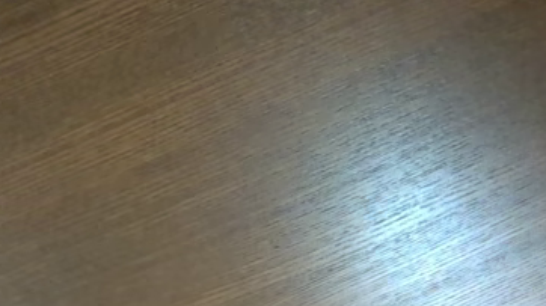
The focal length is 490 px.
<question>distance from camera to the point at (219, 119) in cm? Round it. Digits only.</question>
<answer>24</answer>
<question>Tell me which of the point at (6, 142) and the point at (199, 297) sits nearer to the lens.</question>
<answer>point at (6, 142)</answer>
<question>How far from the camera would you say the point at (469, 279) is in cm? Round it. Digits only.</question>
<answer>29</answer>
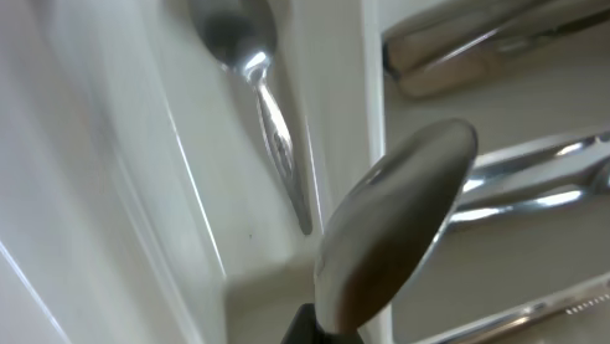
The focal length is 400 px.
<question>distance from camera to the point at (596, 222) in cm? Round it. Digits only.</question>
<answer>24</answer>
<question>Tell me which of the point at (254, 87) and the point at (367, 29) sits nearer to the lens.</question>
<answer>point at (367, 29)</answer>
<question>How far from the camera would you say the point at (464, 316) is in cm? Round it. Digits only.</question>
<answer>21</answer>
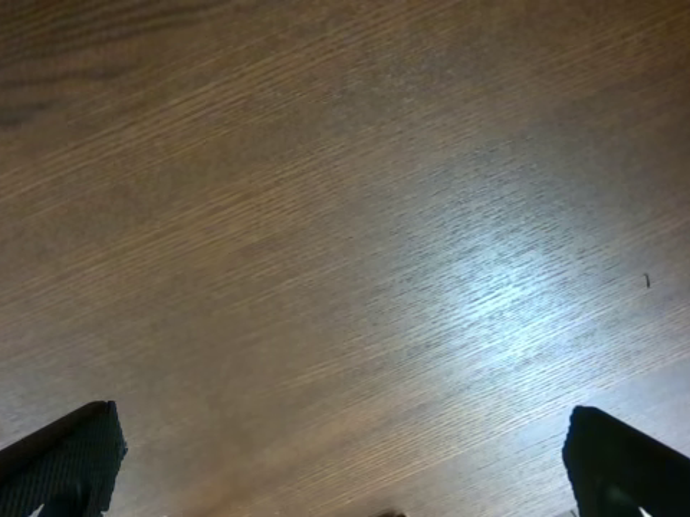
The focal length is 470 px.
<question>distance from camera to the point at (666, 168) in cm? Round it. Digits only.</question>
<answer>26</answer>
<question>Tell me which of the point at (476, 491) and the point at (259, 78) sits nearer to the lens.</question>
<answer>point at (259, 78)</answer>
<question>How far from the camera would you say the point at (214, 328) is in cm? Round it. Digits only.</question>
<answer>26</answer>
